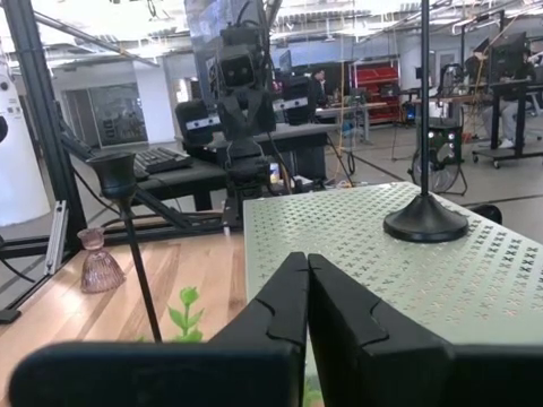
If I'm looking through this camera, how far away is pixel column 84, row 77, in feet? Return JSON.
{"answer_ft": 14.2}
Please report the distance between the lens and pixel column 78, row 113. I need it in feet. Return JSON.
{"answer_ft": 14.4}
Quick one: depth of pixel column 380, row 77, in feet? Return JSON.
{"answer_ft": 16.6}
